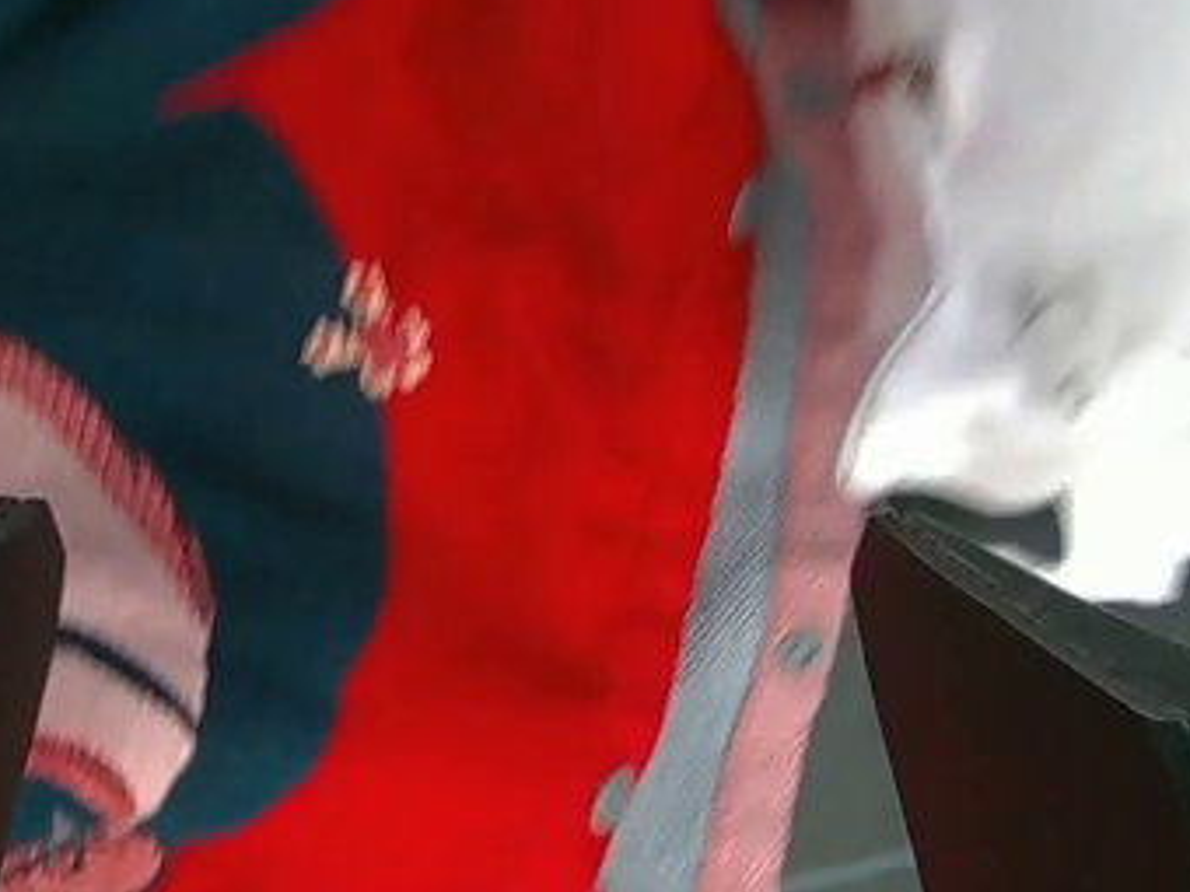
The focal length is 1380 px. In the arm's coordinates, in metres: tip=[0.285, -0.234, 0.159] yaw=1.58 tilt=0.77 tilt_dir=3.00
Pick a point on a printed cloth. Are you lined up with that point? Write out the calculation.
Printed cloth: at (92, 22)
Spot straight below the gripper: (367, 384)
Gap right in the picture ≈ -0.050 m
Gap up in the picture ≈ 0.069 m
Picture right, in the arm's axes = (cos(yaw), sin(yaw)) = (cos(1.58), sin(1.58)) = (-0.009, 1.000)
Picture up, in the arm's axes = (-sin(yaw), cos(yaw)) = (-1.000, -0.009)
Move = gap right * picture right + gap up * picture up = -0.050 * (-0.009, 1.000) + 0.069 * (-1.000, -0.009) = (-0.069, -0.051) m
New position = tip + move = (0.285, -0.234) + (-0.069, -0.051) = (0.216, -0.285) m
Length of the move = sqrt((-0.069)^2 + (-0.051)^2) = 0.086 m
Lined up (within 0.02 m)? 0.086 >= 0.02, so no
